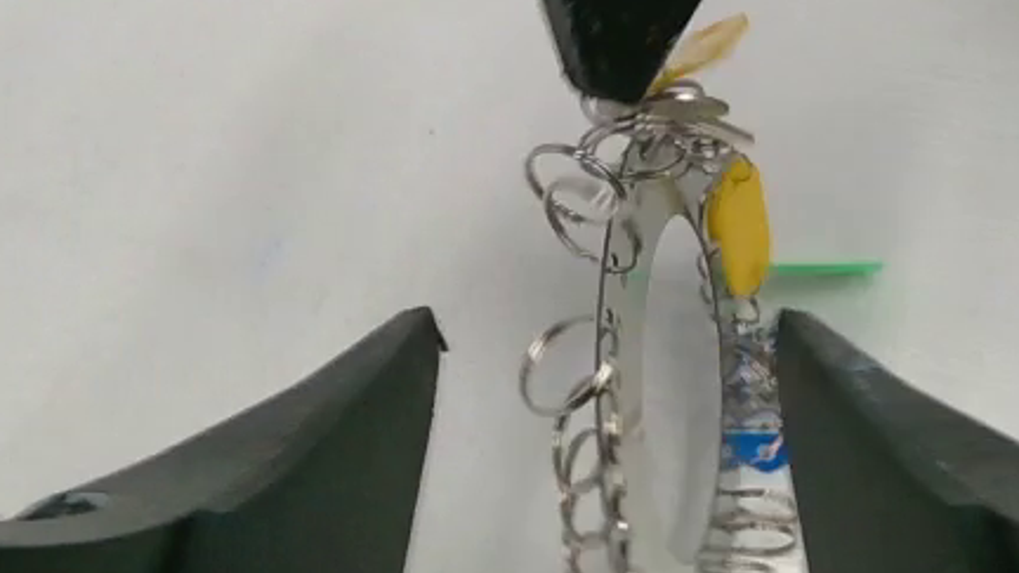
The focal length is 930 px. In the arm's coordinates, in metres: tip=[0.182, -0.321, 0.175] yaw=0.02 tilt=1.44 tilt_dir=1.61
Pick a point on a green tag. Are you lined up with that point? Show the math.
Green tag: pixel (826, 269)
Where the gripper would land, going straight down: (714, 551)
Error right in the image ≈ 0.046 m
Error up in the image ≈ 0.093 m
Image right, in the arm's axes = (cos(yaw), sin(yaw)) = (cos(0.02), sin(0.02)) = (1.000, 0.020)
Image up, in the arm's axes = (-sin(yaw), cos(yaw)) = (-0.020, 1.000)
Move = error right · image right + error up · image up = 0.046 · (1.000, 0.020) + 0.093 · (-0.020, 1.000) = (0.044, 0.094) m
New position = tip + move = (0.182, -0.321) + (0.044, 0.094) = (0.226, -0.227) m
Distance to move = √(0.044² + 0.094²) = 0.104 m
Lined up (within 0.02 m)? 0.104 ≥ 0.02, so no
